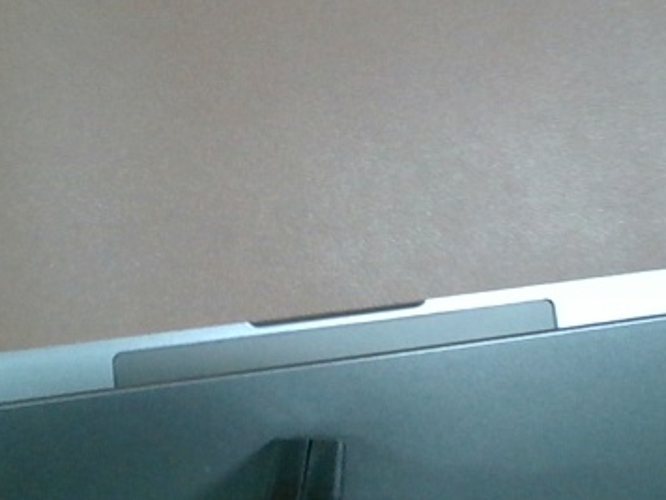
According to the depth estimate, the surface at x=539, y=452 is 17.0 cm from the camera.
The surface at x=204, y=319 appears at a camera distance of 22.6 cm.
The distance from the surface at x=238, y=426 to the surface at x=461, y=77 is 13.7 cm.
